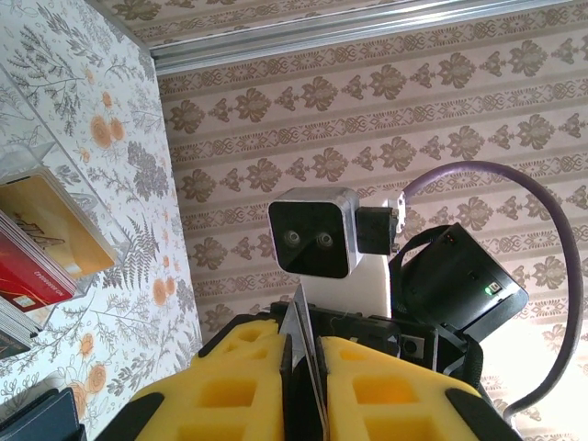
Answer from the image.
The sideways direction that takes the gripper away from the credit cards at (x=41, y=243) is right.
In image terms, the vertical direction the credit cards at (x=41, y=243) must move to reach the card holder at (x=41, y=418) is down.
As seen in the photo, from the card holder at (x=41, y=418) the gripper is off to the right.
